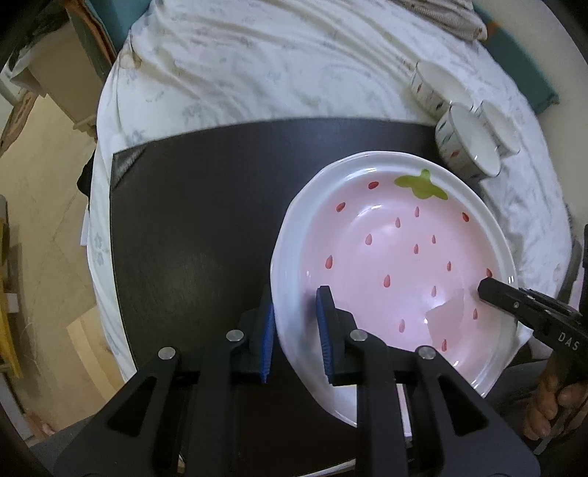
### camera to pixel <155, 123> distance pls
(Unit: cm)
18.7

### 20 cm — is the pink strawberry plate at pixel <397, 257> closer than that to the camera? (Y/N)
Y

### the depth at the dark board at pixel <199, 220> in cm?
18.1

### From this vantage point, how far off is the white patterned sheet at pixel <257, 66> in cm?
22.7

